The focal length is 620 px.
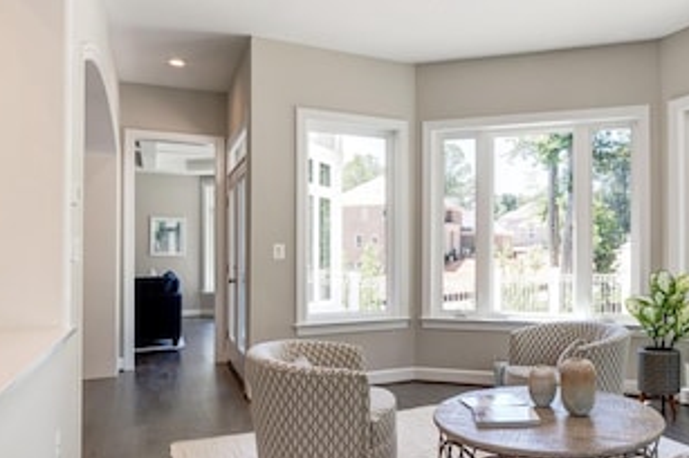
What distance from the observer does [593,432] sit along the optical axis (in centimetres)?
233

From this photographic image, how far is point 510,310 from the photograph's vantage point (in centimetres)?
539

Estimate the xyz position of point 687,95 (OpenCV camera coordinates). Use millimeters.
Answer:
(2707, -1053, 4503)

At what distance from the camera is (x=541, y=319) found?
519cm

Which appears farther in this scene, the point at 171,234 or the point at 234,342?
the point at 171,234

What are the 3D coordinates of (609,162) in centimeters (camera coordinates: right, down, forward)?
(230, -57, 504)

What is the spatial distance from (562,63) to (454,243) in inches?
73.0

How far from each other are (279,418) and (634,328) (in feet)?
10.6

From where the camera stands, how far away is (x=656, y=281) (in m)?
4.29

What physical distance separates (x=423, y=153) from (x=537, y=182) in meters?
1.08

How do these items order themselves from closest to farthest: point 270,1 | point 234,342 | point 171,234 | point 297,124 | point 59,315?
1. point 59,315
2. point 270,1
3. point 297,124
4. point 234,342
5. point 171,234

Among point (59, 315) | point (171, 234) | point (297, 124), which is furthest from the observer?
point (171, 234)

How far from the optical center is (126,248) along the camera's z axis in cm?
670

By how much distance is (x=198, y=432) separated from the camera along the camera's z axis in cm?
439

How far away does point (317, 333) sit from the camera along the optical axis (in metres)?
5.30

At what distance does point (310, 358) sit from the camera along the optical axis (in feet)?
11.5

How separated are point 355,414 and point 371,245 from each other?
290cm

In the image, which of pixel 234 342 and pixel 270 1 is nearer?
pixel 270 1

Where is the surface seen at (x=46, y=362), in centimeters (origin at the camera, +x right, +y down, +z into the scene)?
(-102, 47, 239)

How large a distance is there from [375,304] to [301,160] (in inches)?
57.4

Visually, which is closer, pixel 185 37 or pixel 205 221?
pixel 185 37

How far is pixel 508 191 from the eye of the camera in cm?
545

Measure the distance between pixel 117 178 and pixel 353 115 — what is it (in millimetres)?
2420
